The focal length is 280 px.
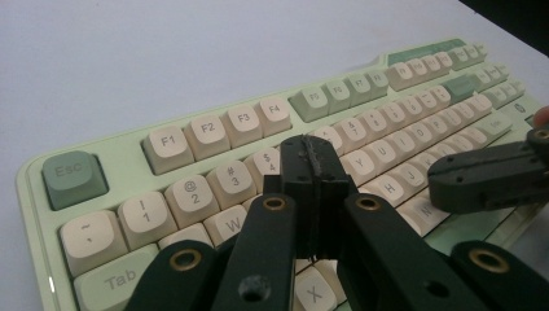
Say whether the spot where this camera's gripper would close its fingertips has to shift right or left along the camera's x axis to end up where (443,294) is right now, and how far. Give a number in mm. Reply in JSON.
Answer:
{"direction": "right", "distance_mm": 19}

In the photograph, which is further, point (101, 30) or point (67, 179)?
point (101, 30)

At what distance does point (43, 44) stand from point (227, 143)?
0.549 feet

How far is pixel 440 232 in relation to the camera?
0.462ft

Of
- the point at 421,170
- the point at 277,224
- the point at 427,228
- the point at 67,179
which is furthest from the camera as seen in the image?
the point at 421,170

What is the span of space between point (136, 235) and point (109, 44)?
173 millimetres

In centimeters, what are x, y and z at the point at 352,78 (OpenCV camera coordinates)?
(5.0, -5.0, 18.1)

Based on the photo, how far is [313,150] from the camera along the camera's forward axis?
3.36 inches

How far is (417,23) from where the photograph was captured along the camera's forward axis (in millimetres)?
362

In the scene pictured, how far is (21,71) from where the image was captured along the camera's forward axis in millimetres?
177

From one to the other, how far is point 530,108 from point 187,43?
0.971 ft

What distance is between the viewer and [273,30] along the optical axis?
0.273 m

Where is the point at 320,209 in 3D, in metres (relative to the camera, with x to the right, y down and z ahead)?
(0.012, 0.015, 0.077)

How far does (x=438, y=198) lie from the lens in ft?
0.415

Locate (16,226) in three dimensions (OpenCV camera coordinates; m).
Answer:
(-0.116, 0.032, 0.125)

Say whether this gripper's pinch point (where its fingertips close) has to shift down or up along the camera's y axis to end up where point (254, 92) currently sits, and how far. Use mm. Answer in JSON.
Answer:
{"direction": "up", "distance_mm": 50}

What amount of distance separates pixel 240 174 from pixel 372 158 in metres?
0.075

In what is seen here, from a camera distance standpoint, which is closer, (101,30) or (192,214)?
(192,214)

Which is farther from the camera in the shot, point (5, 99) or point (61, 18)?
point (61, 18)

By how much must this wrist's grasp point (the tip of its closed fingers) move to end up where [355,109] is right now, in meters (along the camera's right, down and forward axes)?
(0.041, -0.031, 0.067)

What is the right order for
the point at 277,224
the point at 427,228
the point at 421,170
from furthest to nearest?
the point at 421,170 > the point at 427,228 > the point at 277,224

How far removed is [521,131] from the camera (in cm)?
21.1

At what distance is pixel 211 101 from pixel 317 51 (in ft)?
0.418

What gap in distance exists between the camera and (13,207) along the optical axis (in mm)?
130

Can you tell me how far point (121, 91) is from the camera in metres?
0.186

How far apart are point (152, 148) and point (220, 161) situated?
31 millimetres

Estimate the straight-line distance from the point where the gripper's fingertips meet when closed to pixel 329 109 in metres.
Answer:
0.071
